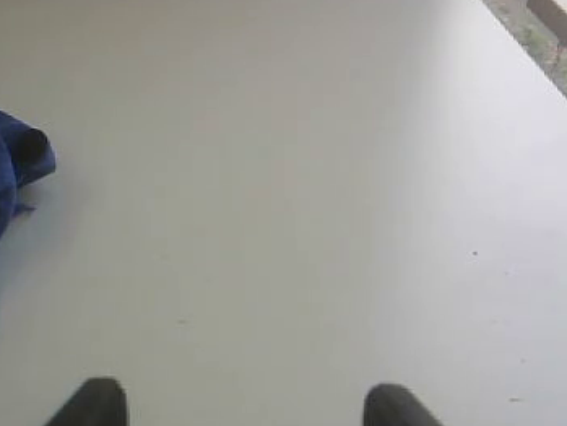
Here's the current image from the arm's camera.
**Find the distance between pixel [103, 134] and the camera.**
Roughly 48.8 centimetres from the viewpoint.

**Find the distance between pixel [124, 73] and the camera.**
Roughly 55.7 centimetres from the viewpoint.

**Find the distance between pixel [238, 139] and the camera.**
Roughly 49.0 centimetres from the viewpoint.

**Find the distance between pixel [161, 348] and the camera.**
Roughly 34.1 centimetres from the viewpoint.

